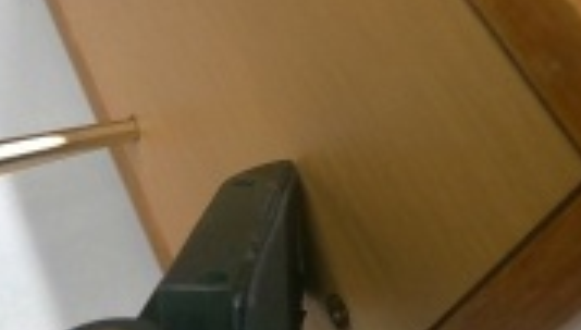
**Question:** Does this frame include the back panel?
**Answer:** Yes

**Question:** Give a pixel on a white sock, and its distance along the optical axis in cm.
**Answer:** There isn't a white sock in this view.

